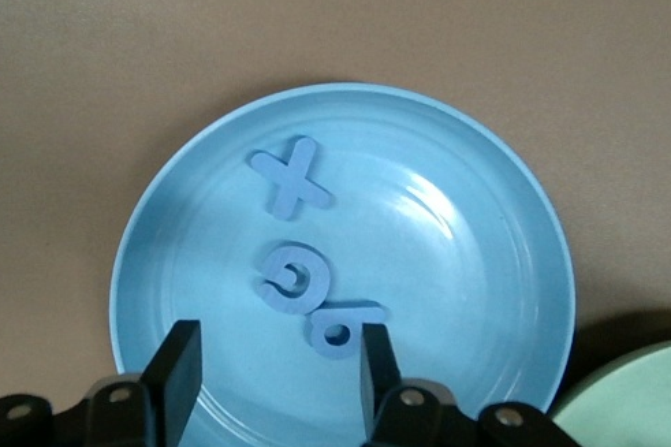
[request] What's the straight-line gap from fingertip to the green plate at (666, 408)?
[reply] roughly 0.208m
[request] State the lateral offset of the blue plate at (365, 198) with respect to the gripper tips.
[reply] 0.034m right, approximately.
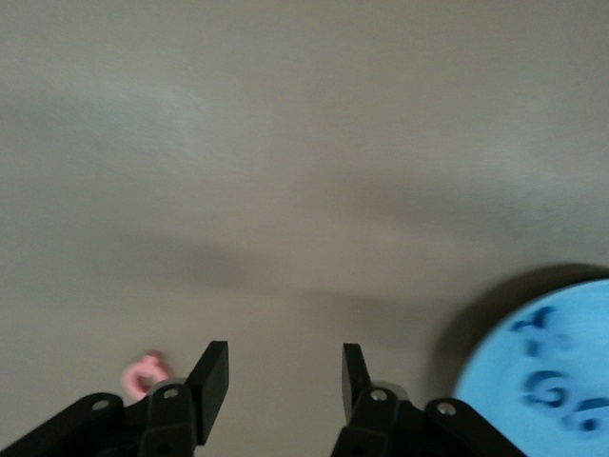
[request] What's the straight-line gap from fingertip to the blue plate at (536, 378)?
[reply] roughly 0.199m
